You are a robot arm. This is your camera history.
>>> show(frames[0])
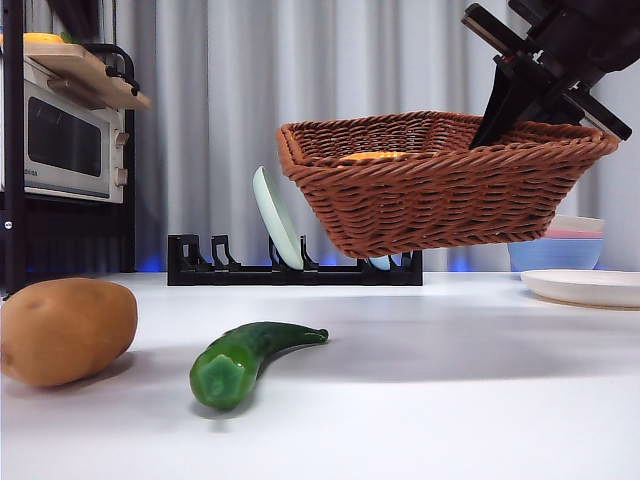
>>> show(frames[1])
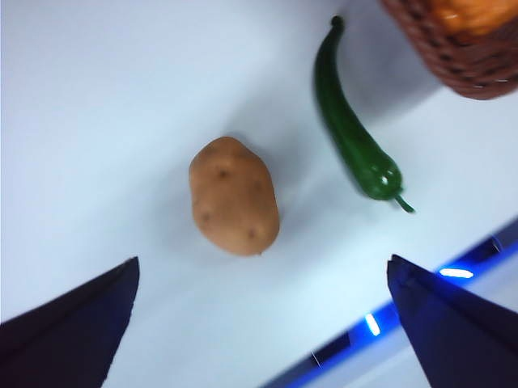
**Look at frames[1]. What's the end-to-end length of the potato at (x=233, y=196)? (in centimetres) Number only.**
9.1

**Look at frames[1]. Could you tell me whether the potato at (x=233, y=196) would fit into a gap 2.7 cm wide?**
No

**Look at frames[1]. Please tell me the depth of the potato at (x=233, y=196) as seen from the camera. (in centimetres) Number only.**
24.9

